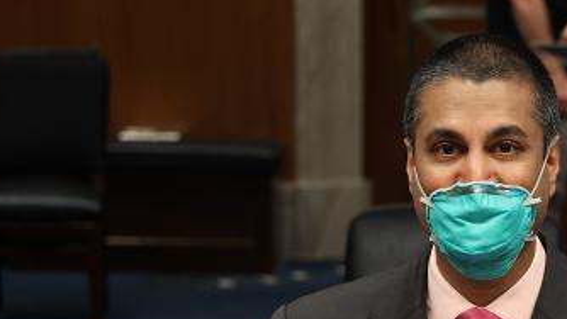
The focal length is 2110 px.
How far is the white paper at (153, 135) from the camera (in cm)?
1077.3
